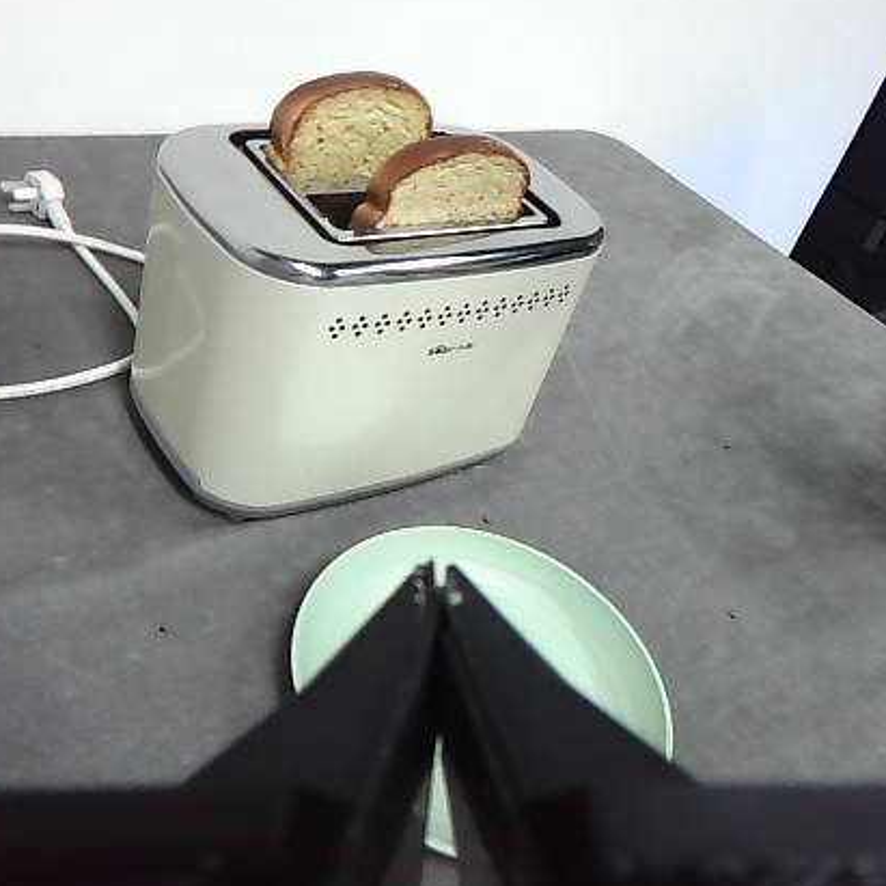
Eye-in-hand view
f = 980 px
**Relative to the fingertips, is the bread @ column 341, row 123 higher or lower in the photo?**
Higher.

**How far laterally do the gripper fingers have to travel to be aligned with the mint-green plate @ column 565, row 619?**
Right 7.4 cm.

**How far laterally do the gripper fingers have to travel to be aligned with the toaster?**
Left 5.7 cm.

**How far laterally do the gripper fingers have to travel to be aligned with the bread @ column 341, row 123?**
Left 5.1 cm.

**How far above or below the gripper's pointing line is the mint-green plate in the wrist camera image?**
Down 23.9 cm.

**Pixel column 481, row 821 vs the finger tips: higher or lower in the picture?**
Lower.

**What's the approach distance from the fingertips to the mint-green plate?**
About 36.0 cm.

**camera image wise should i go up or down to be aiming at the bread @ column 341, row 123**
Up.

